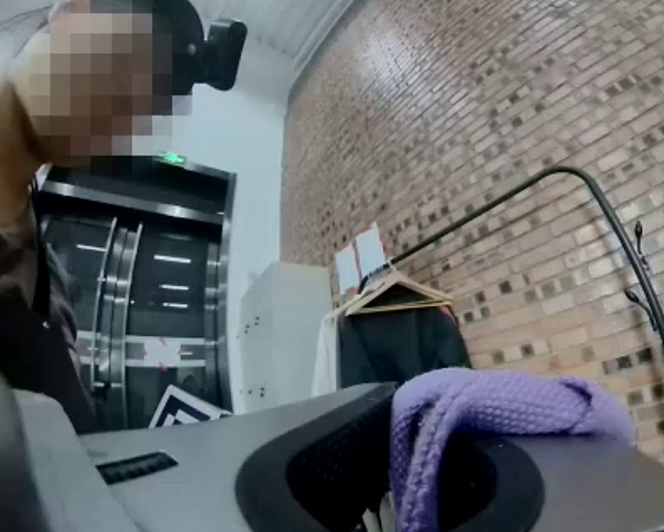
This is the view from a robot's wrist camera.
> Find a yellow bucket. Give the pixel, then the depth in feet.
I can't find the yellow bucket in this picture.
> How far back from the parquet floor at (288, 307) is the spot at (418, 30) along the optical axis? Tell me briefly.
I don't see any parquet floor in this image.
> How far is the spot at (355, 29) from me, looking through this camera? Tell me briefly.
Approximately 7.5 feet.
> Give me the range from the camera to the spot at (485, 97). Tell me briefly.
About 3.0 feet from the camera.
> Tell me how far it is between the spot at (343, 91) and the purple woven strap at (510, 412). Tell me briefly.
approx 8.9 feet
